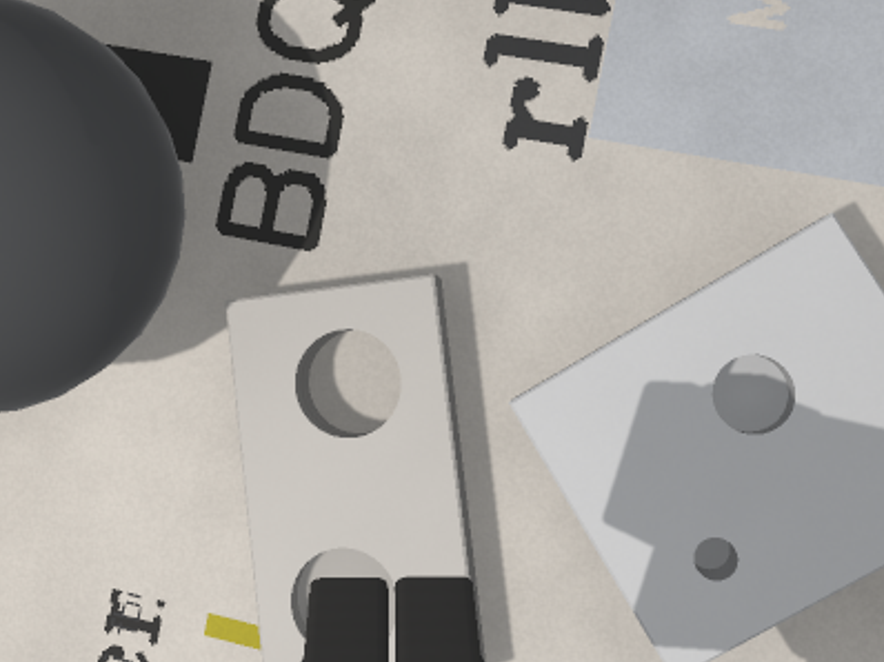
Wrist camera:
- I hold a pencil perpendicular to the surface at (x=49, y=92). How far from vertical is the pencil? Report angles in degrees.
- About 51 degrees
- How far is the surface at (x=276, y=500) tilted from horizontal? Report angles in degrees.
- About 0 degrees
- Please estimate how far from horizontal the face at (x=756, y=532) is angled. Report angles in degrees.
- About 0 degrees
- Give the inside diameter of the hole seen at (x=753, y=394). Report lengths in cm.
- About 1.3 cm
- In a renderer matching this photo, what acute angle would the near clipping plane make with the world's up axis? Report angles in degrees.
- About 83 degrees
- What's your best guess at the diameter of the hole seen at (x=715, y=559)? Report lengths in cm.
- About 0.7 cm
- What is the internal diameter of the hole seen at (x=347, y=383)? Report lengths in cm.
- About 1.9 cm
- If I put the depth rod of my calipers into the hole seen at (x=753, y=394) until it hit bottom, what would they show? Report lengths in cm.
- About 0.6 cm
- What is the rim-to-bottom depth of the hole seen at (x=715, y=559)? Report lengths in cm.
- About 0.9 cm
